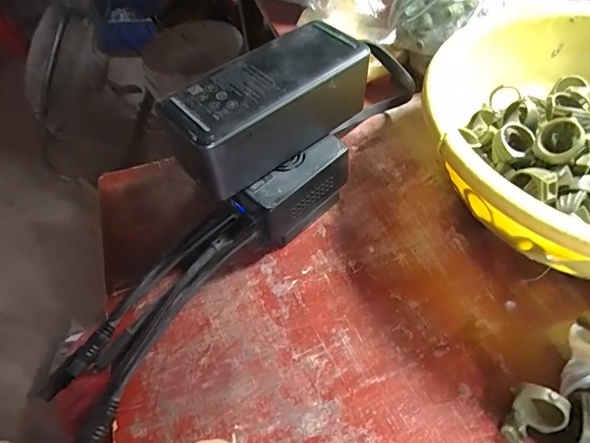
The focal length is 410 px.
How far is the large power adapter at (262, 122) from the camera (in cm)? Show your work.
Opposite edges: (176, 158), (368, 47)
True span ~ 13.9 cm
Span in the image = sqrt((368 - 176)**2 + (158 - 47)**2) = 222 px
Distance from the camera = focal length * true span / span in the image = 410 * 13.9 / 222 = 25.7 cm
